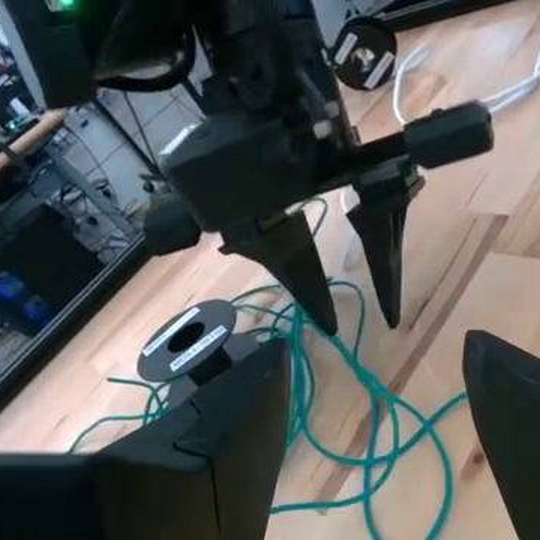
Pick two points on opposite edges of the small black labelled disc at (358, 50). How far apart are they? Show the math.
Actual size ≈ 6.5 cm
Endpoints: (336, 40), (393, 67)
Size in pixels = √((393 - 336)² + (67 - 40)²) = 63 px
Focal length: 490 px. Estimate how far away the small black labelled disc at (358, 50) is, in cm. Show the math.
Distance = focal length · actual size / size in pixels = 490 · 6.5 / 63 = 50.6 cm
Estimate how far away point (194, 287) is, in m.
0.421
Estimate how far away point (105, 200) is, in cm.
259.8
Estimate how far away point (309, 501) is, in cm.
22.4
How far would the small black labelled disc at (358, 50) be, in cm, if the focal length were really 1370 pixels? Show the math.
Distance = focal length · actual size / size in pixels = 1370 · 6.5 / 63 = 141.3 cm
